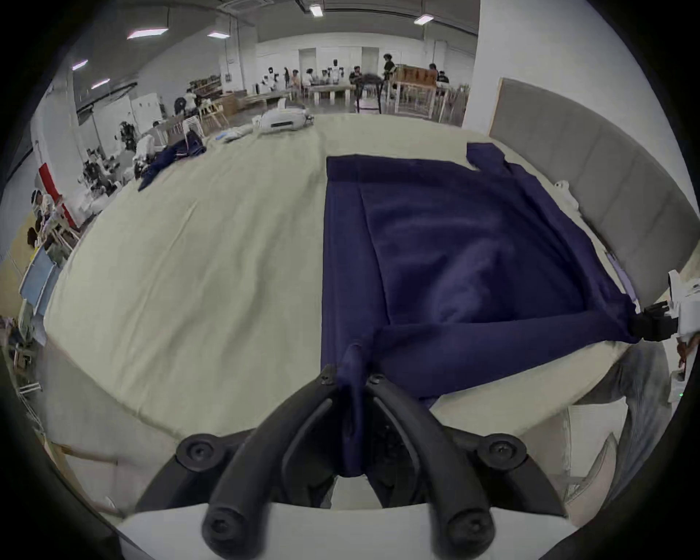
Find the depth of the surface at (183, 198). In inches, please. Maybe 13 inches.
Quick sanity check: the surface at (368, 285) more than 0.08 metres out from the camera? yes
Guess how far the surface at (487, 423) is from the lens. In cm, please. Somewhere near 12 centimetres.
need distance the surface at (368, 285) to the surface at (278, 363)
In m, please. 0.11 metres
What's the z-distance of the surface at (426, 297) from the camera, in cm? Maybe 18 centimetres.
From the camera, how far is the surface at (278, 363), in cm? Depth: 16 centimetres.
